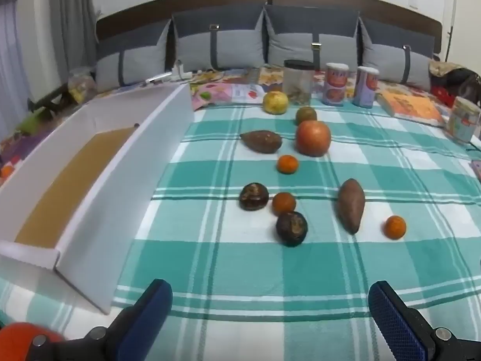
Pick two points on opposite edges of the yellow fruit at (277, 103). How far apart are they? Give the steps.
Real span ≈ 6.2 cm
Edges: (262, 103), (288, 103)
Span in pixels = 288 − 262 = 26 px
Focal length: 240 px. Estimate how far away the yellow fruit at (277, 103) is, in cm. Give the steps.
Distance = focal length × real span / span in pixels = 240 × 6.2 / 26 = 57.2 cm
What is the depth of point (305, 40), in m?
1.127
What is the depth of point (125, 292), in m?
0.239
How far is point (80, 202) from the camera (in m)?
0.339
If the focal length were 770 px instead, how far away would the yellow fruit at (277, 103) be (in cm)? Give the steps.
Distance = focal length × real span / span in pixels = 770 × 6.2 / 26 = 183.6 cm
